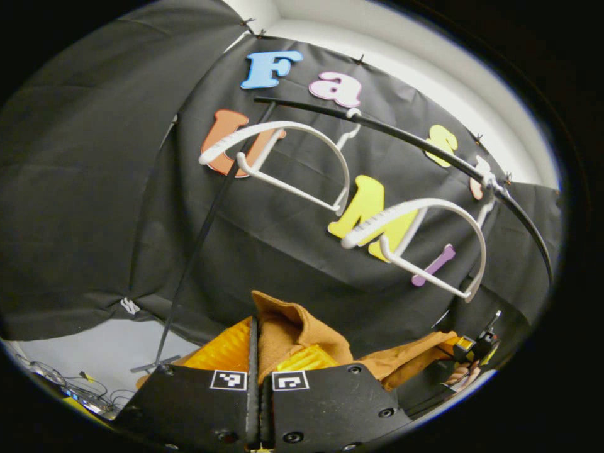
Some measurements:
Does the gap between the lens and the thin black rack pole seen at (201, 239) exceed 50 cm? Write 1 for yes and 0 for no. 0
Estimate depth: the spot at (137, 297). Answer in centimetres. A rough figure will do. 75 cm, roughly.
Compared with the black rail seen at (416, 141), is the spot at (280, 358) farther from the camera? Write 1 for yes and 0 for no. 0
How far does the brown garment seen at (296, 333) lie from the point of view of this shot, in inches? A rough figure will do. 4 in.
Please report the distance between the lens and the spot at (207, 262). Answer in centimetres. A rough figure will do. It's roughly 74 cm from the lens.
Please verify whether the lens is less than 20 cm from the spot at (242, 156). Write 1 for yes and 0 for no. 1
